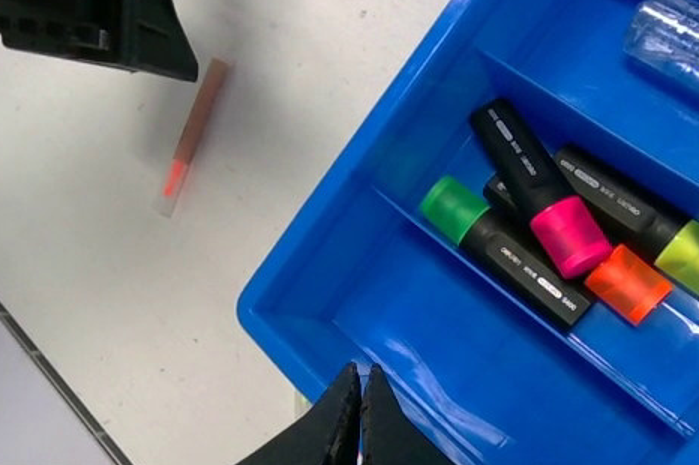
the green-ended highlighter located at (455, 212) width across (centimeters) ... 2.7
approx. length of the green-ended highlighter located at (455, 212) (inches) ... 4.1
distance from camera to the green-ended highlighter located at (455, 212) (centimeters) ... 31.3
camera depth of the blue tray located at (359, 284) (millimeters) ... 347
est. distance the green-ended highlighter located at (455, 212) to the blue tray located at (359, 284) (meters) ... 0.073
